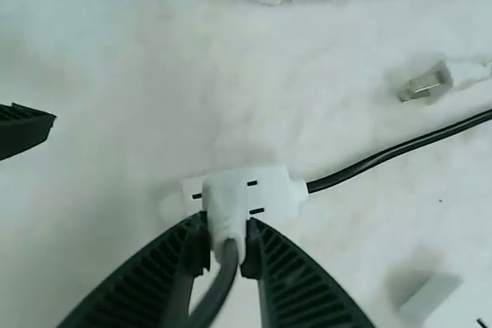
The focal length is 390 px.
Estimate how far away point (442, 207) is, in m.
0.185
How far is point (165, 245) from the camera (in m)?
0.116
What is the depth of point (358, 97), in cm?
19.3
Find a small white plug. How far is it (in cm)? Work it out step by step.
Location: (449, 75)
Edge pixels: (398, 96), (486, 62)
Apparent size = √((486 − 398)² + (96 − 62)²) = 94 px
Physical size ≈ 4.7 cm
Depth = focal length × physical size ÷ apparent size = 390 × 4.7 ÷ 94 = 19.5 cm
